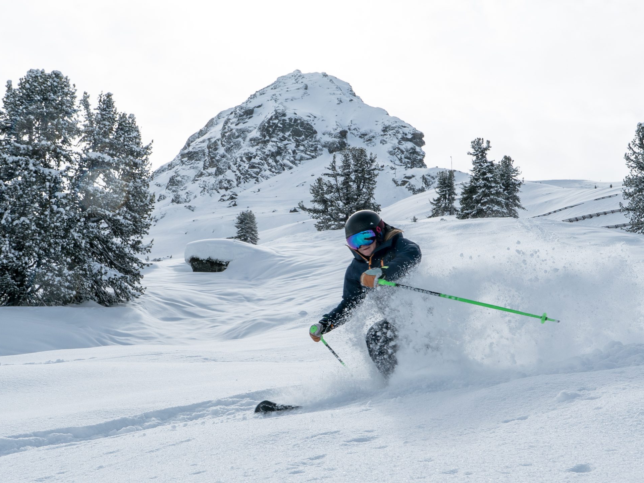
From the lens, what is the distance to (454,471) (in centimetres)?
207

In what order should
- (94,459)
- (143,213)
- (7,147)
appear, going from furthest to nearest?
1. (143,213)
2. (7,147)
3. (94,459)

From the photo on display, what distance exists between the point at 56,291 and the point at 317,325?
13836 millimetres

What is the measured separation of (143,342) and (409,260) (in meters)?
11.6

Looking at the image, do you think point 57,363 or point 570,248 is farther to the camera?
point 57,363

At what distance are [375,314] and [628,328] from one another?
2.11 meters

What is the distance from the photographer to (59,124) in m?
15.6

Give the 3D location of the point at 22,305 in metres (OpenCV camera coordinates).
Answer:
(-9.99, 2.15, 15.08)

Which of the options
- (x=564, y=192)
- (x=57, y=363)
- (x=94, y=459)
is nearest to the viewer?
(x=94, y=459)

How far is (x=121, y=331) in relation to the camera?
14.2m

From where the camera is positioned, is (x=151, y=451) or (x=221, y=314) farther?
(x=221, y=314)

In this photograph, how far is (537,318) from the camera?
418 centimetres

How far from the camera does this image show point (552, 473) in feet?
6.39

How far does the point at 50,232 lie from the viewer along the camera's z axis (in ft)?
48.1

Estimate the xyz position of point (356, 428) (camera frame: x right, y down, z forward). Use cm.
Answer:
(21, 116, 294)

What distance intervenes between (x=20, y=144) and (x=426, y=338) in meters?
16.0

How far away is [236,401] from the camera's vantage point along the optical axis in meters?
4.28

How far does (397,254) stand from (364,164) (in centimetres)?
3131

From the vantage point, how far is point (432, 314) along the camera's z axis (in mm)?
4298

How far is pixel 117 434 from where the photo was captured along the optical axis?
3.58m

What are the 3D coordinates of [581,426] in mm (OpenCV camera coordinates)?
(1262, 904, 2410)

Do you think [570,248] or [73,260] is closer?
[570,248]

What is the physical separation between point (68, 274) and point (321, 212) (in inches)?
978
